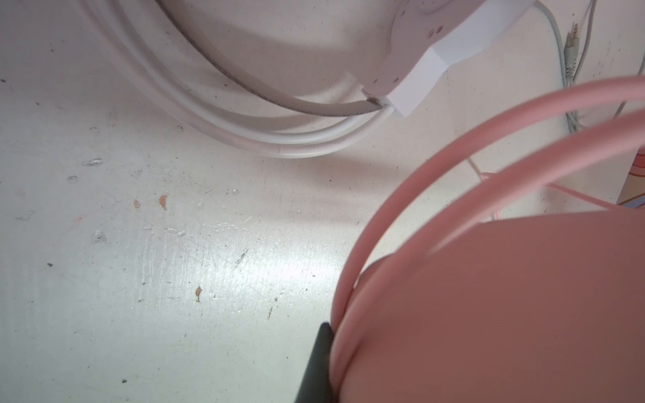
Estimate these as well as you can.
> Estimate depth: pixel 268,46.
Pixel 268,46 sits about 152 mm away.
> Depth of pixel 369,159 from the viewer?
About 204 mm from the camera.
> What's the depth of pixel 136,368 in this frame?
Estimated at 172 mm.
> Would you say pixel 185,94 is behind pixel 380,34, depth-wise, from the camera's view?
no
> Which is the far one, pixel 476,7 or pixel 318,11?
I'd go with pixel 318,11.
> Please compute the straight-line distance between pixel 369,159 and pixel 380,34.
Straight line: 86 mm.
